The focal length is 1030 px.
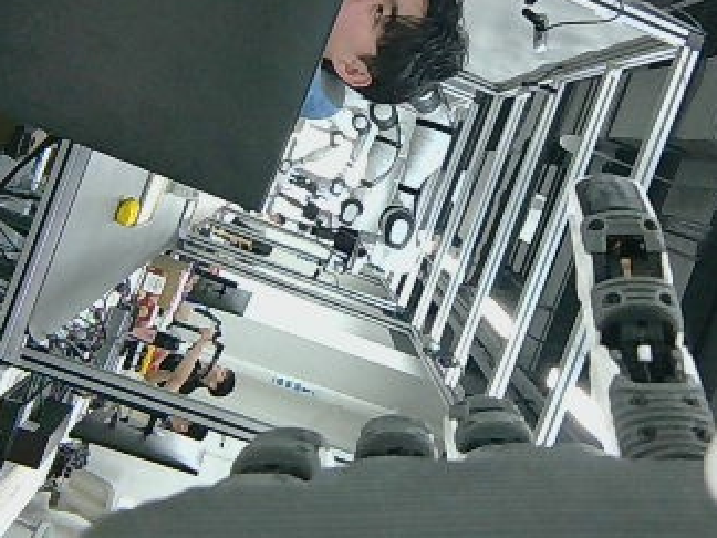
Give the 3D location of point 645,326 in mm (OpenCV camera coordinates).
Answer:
(54, 11, 191)

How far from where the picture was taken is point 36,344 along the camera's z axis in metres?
2.35

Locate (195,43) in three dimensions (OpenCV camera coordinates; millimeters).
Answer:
(-106, -147, 669)

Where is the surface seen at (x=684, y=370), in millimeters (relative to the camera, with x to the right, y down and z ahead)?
(60, 19, 186)

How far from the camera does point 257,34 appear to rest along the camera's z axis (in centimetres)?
66.6

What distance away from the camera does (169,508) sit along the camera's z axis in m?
0.10

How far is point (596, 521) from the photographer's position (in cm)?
9.0

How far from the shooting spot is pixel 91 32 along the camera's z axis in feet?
2.21

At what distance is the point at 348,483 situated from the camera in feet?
0.32

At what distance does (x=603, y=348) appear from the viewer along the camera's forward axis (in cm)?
19.4

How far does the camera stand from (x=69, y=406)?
253.9 cm

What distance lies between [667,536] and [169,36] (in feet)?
2.06

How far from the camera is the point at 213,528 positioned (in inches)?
3.55

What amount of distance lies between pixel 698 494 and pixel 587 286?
0.11m
